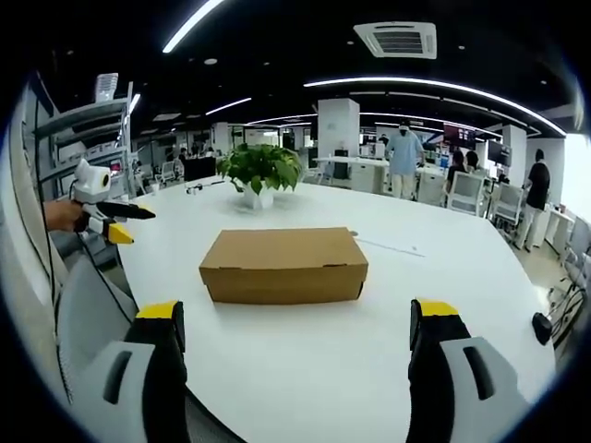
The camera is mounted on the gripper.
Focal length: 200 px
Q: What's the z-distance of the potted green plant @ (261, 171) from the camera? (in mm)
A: 772 mm
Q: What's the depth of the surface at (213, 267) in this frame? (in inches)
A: 12.0 in
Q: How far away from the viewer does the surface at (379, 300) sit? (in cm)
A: 33.8 cm
